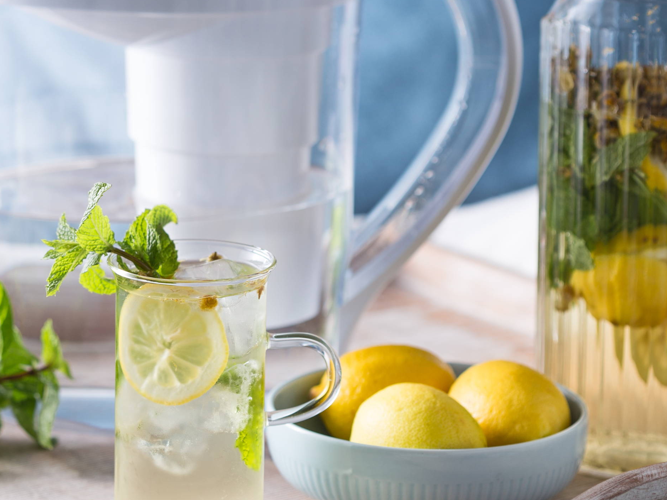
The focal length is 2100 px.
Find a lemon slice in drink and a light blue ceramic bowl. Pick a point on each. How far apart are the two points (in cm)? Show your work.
Lemon slice in drink: pixel (170, 346), depth: about 75.7 cm
Light blue ceramic bowl: pixel (421, 470), depth: about 79.0 cm
Offset in the image plane: about 10.4 cm
Depth offset = 79.0 - 75.7 = 3.3 cm
Distance = sqrt(offset in the image plane^2 + depth offset^2) = sqrt(10.4^2 + 3.3^2) = 10.9 cm
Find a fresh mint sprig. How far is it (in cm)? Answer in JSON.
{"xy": [103, 241], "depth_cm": 75.7}
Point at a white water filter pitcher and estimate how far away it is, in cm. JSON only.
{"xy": [183, 47], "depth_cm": 88.8}
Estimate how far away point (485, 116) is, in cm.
96.9
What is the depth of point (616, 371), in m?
0.887
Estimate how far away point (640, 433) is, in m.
0.887
